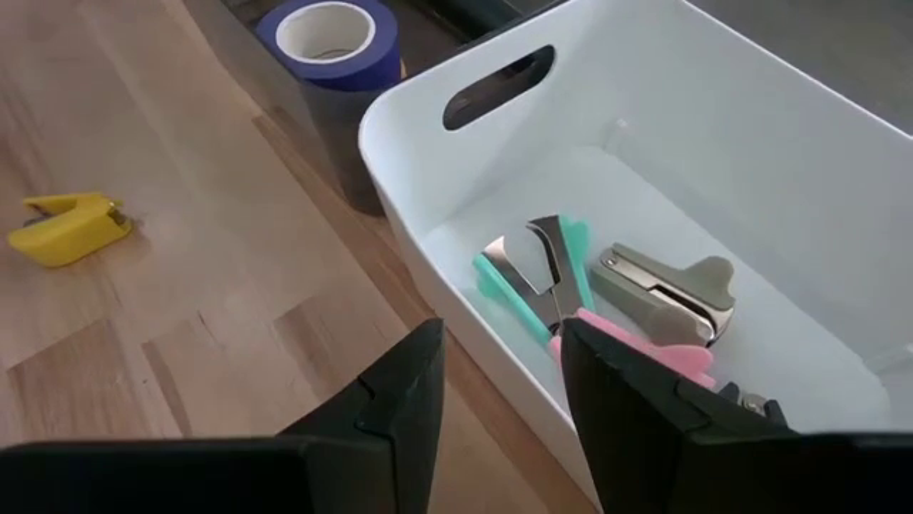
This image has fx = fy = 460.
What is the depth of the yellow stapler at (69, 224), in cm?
19.9
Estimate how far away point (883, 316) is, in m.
0.173
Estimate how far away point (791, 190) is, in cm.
17.7
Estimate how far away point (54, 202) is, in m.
0.199
